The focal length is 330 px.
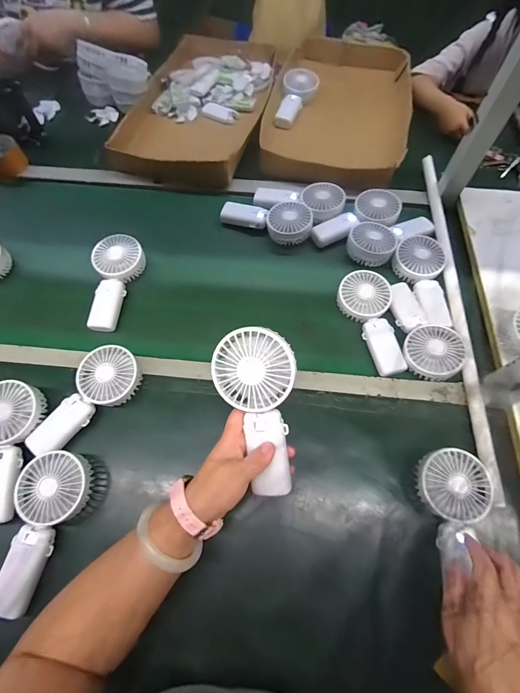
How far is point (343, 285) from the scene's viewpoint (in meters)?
0.564

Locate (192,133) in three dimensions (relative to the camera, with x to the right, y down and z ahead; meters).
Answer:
(-0.154, -0.487, 0.754)

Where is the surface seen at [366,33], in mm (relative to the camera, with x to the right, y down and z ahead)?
(492, -1447, 1521)

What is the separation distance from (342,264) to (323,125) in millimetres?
361

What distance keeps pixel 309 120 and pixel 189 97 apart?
0.307 meters

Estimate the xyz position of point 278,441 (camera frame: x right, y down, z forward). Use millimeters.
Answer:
(20, 102, 354)

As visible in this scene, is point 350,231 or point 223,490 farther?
point 350,231

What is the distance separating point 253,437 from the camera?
0.355 metres

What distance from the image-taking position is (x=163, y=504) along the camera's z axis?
1.157ft

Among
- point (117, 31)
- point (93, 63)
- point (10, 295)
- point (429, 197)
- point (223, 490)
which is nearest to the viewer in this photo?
point (223, 490)

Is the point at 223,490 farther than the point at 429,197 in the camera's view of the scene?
No

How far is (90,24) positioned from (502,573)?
4.455 ft

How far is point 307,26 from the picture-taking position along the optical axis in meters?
1.425

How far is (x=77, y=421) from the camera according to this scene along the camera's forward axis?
1.545ft

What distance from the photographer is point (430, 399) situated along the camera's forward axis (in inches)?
19.80

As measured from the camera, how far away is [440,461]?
0.429 meters

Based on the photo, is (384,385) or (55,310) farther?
(55,310)

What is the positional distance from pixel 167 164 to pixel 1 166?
0.367 meters

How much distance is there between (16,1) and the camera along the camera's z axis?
32.74 inches

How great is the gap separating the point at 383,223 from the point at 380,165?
12.6cm

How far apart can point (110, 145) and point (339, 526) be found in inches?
32.22

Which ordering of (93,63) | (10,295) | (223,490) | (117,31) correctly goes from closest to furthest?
1. (223,490)
2. (10,295)
3. (93,63)
4. (117,31)

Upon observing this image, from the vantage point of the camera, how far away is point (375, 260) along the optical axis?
608mm
